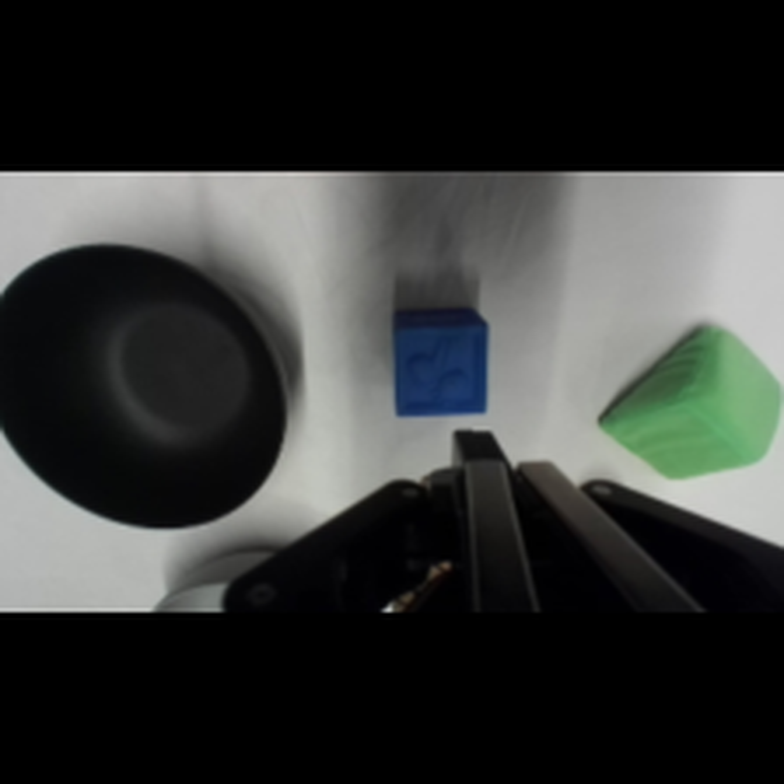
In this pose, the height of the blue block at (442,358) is 2.1 inches.
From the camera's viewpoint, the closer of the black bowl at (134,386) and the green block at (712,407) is the green block.
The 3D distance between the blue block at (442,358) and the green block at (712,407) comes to 6.7 inches.
